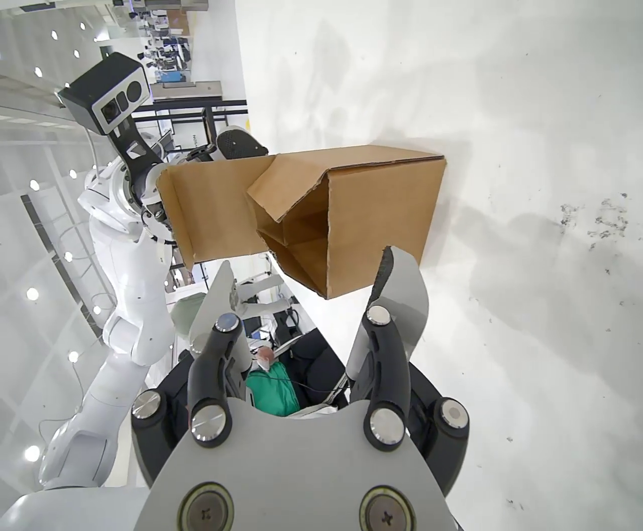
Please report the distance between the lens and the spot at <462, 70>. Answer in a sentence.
From the lens, the spot at <462, 70> is about 4.5 inches away.

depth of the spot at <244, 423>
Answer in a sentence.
The spot at <244, 423> sits 2.4 inches from the camera.

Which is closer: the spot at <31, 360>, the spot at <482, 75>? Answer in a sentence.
In the comparison between the spot at <31, 360> and the spot at <482, 75>, the closer to the camera is the spot at <482, 75>.

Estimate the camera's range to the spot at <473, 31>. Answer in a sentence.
The picture puts the spot at <473, 31> at a depth of 4.1 inches.

